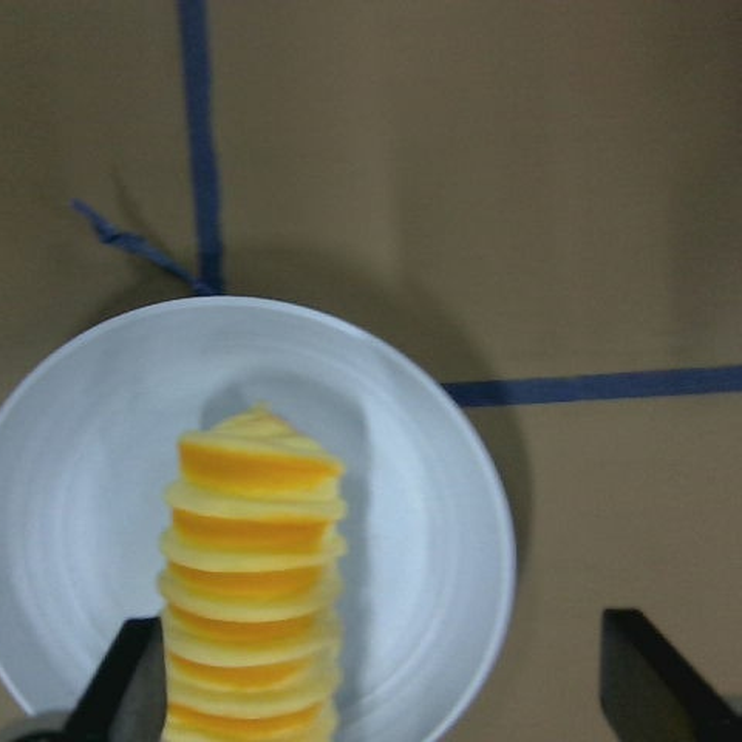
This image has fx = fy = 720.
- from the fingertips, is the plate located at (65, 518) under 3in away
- no
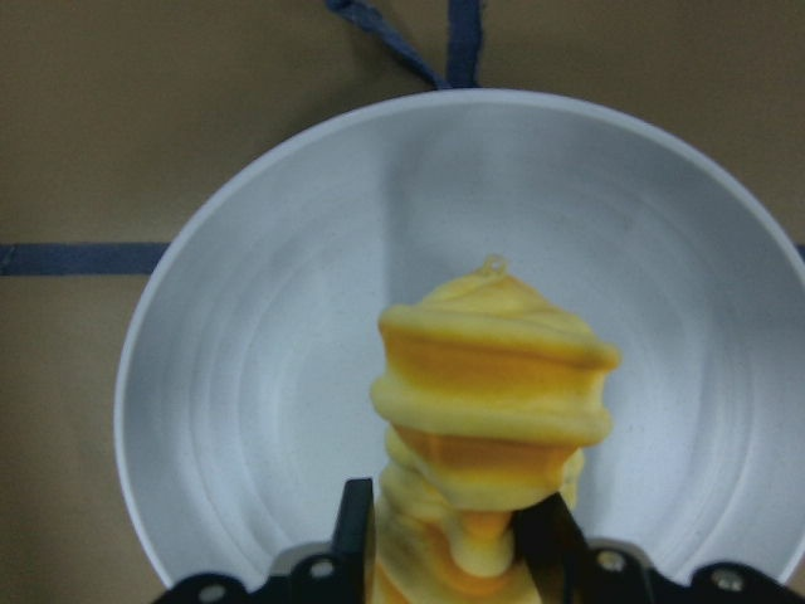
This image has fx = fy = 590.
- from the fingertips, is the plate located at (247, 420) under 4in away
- yes
